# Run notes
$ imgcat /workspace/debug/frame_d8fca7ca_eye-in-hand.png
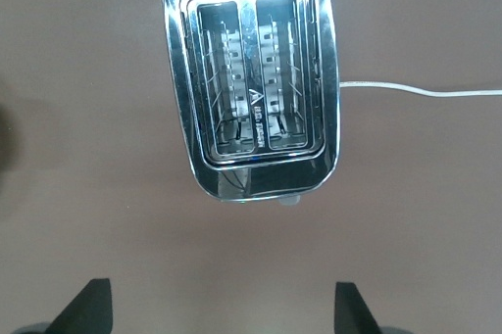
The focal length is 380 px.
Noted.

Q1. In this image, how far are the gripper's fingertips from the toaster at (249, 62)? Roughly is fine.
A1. ~23 centimetres

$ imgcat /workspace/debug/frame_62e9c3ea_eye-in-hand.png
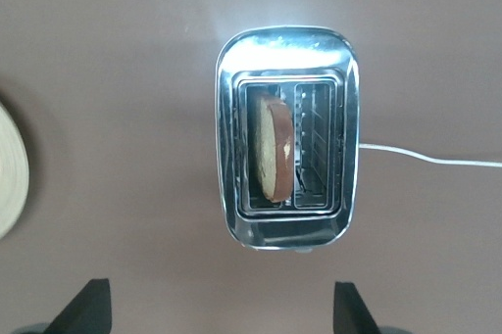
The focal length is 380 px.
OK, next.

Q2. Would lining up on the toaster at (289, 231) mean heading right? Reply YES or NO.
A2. YES

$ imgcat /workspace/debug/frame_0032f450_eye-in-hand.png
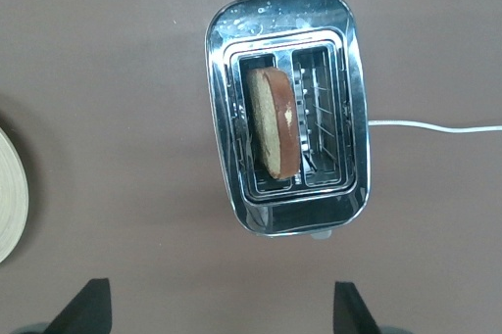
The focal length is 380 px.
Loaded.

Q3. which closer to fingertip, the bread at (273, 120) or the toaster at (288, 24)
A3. the bread

